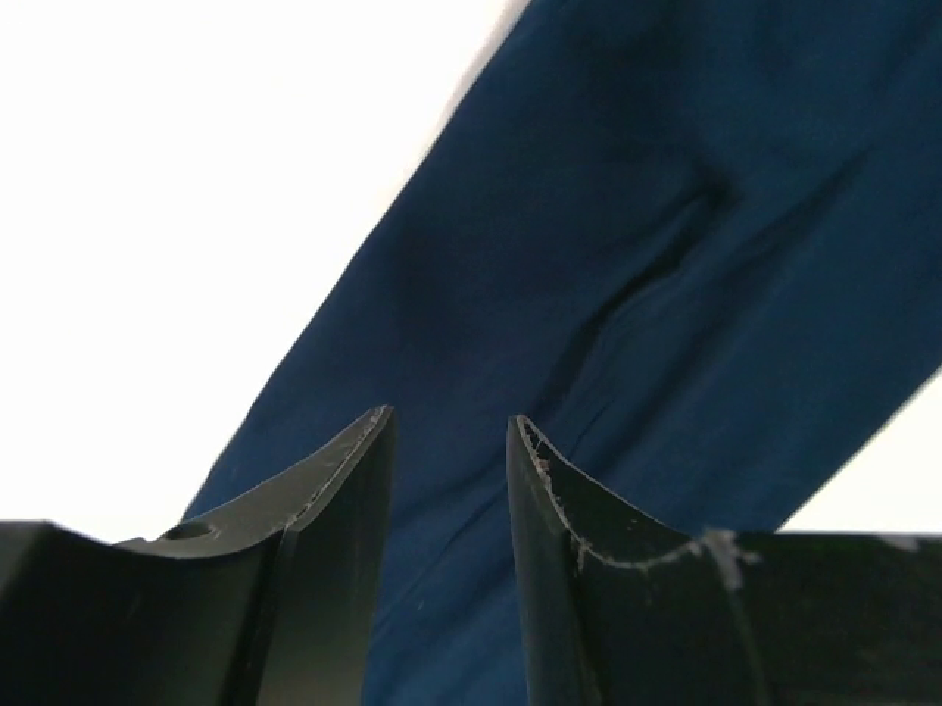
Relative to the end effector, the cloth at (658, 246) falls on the right.
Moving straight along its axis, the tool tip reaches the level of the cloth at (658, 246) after 3 inches.
